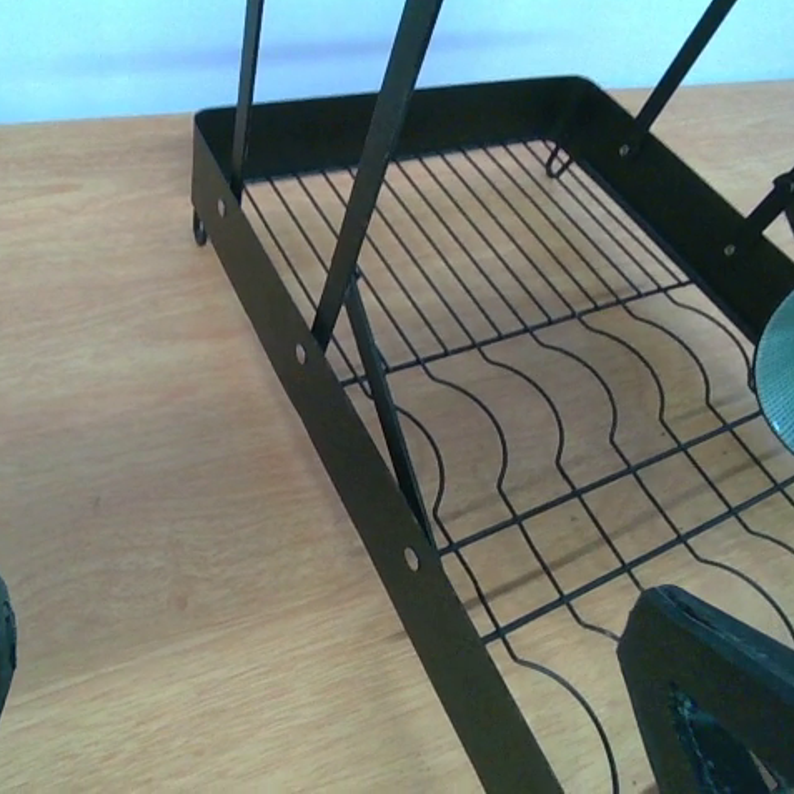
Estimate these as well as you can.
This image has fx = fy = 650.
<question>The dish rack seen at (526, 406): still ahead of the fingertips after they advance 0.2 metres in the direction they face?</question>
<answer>yes</answer>
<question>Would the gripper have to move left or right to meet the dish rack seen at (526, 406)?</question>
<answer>right</answer>
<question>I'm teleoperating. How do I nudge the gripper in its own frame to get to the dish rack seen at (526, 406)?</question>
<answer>right 0.111 metres, down 0.090 metres and forward 0.244 metres</answer>
